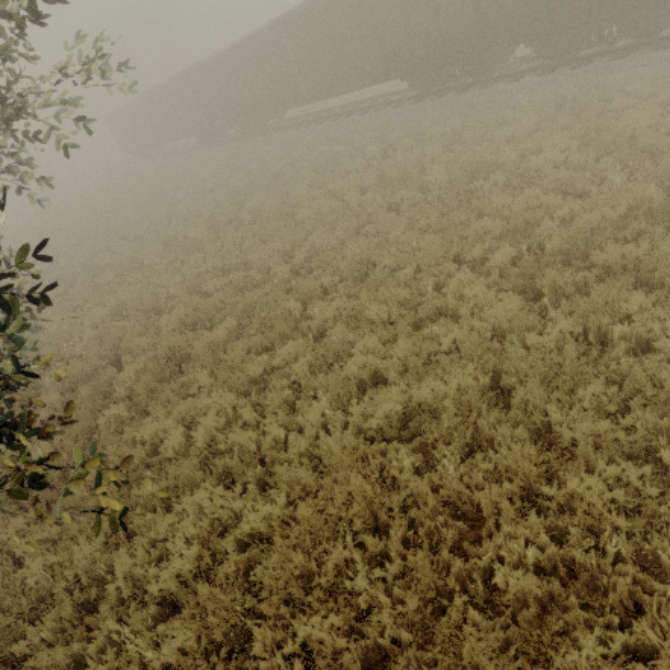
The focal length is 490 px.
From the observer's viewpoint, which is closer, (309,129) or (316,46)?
(316,46)

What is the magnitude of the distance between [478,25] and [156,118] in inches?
1053

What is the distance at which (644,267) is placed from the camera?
697 cm

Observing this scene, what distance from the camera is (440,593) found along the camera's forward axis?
454 cm

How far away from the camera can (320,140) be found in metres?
20.5

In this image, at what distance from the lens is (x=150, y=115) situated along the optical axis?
34.8 metres

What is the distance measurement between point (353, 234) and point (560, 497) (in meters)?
8.13

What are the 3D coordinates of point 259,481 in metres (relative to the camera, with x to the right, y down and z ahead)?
(-1.01, 1.90, 6.37)

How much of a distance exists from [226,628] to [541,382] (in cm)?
432

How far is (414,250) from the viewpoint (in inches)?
389

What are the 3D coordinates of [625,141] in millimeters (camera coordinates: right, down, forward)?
(5653, -3828, 9900)

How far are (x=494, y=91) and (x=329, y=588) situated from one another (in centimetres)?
1661

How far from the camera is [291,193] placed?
15.4 m

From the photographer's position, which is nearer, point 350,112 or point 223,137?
point 350,112

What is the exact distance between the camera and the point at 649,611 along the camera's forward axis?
12.5 feet

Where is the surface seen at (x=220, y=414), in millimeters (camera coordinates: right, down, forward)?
(-1773, 1200, 7346)

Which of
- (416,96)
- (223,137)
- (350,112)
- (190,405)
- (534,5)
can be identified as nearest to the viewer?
(190,405)

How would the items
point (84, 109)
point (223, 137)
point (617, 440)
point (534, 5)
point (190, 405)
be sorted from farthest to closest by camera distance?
1. point (84, 109)
2. point (223, 137)
3. point (534, 5)
4. point (190, 405)
5. point (617, 440)

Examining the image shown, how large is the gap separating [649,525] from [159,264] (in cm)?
1365

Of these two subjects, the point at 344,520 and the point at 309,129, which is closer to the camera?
the point at 344,520

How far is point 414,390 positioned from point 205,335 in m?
4.65

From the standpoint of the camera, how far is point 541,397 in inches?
220

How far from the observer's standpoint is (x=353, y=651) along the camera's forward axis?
13.7ft
